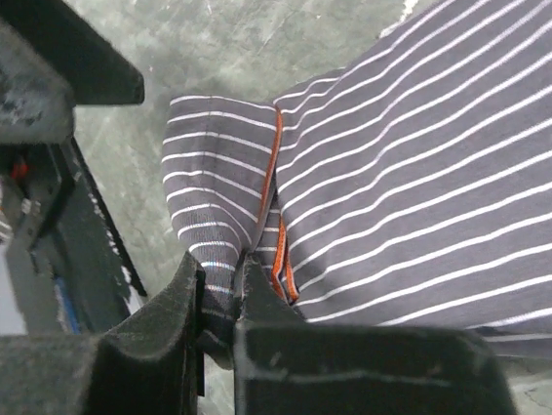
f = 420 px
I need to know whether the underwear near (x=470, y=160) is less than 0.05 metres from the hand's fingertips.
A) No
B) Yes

A) No

